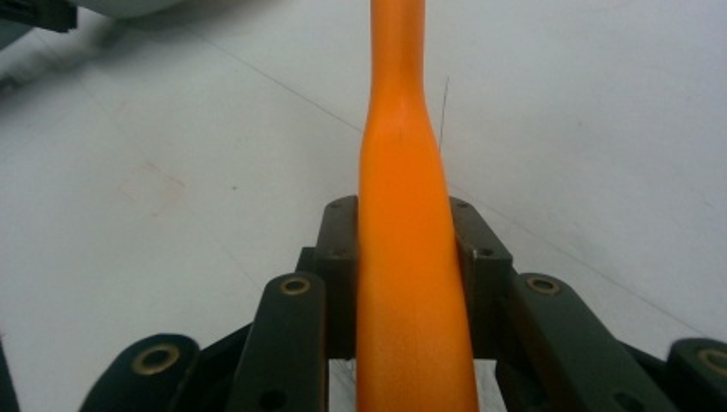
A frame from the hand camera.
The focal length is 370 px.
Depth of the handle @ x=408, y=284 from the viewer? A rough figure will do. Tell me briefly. Depth: 77 mm.
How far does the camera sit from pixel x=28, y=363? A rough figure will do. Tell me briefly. Looks like 175 mm.
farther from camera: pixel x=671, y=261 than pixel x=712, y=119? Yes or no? no
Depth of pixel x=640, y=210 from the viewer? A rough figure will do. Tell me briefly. Maybe 145 mm.
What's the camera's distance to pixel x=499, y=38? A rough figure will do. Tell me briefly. Pixel x=499, y=38 sits about 212 mm away.
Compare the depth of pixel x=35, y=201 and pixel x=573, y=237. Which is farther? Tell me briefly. Probably pixel x=35, y=201.
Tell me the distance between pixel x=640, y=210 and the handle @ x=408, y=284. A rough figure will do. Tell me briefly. That's roughly 120 mm.
